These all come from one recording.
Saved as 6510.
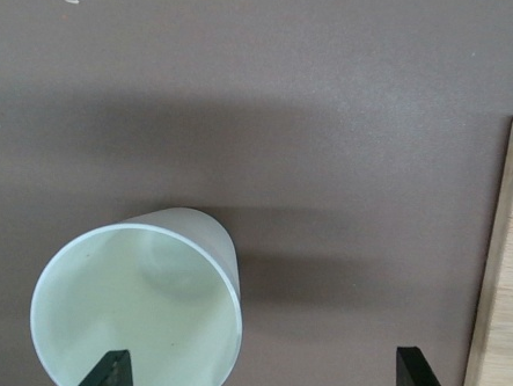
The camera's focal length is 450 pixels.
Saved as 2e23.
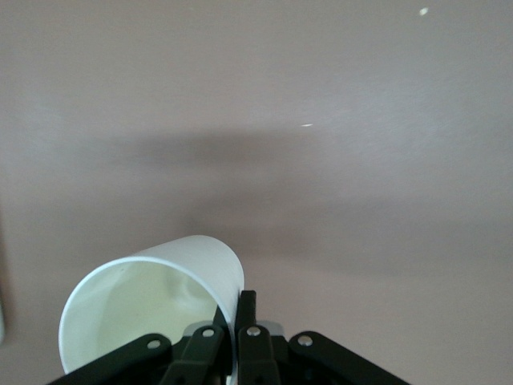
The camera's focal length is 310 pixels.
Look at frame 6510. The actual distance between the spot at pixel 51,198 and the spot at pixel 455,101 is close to 21.6 centimeters.
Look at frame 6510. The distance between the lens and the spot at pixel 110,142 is 23.6 centimeters.
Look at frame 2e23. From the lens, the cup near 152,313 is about 18.2 centimeters away.
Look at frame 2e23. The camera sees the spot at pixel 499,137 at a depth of 25.5 centimeters.
